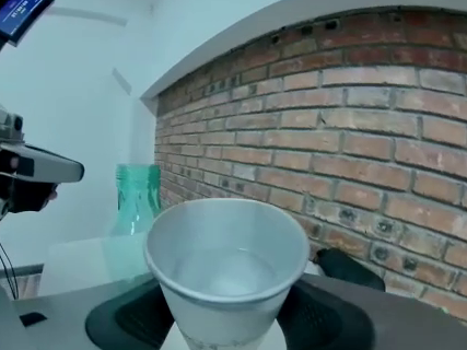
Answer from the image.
Question: For my lab report, what is the width of the jar at (135, 197)?
A) 0.059 m
B) 0.031 m
C) 0.016 m
Answer: A

Question: In terms of distance to the camera, which is greater: the jar at (135, 197) or the cup at (225, 275)?
A) the cup
B) the jar
Answer: B

Question: If you measured straight from the jar at (135, 197) to the cup at (225, 275) with a ruler, what would you get?
A) 0.038 m
B) 0.079 m
C) 0.164 m
Answer: C

